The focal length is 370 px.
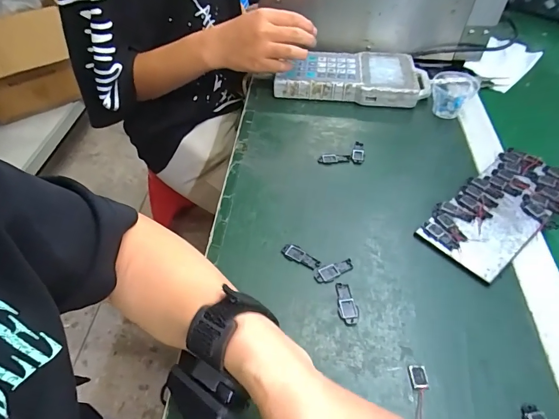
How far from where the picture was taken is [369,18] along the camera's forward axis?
0.566m

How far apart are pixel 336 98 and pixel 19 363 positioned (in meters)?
0.473

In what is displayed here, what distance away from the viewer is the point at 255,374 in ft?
0.683

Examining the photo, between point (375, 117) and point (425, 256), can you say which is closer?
point (425, 256)

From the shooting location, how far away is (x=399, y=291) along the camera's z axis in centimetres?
35.0

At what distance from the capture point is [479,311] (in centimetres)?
33.9

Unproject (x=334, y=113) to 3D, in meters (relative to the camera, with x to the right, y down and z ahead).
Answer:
(0.078, -0.136, 0.528)

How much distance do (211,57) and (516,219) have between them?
0.425 m

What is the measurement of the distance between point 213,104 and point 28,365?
1.864 feet

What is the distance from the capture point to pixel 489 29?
0.556 m

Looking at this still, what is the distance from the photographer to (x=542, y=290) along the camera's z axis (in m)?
0.352

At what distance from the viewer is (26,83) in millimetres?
1217

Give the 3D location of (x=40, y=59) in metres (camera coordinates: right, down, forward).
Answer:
(-0.771, -0.485, 1.171)

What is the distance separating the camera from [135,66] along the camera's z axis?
1.884 ft

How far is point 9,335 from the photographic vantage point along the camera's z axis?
23.5cm

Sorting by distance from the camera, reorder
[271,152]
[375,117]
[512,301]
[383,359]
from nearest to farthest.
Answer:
[383,359] → [512,301] → [271,152] → [375,117]

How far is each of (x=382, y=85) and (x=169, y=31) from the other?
14.75 inches

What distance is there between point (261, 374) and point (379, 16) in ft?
1.782

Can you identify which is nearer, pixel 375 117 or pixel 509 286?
pixel 509 286

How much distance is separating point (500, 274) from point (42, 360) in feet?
1.278

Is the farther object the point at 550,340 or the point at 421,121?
the point at 421,121

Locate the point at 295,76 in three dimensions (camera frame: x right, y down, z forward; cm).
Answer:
(2.3, -19.2, 53.7)

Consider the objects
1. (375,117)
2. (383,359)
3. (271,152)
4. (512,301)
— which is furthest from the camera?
(375,117)
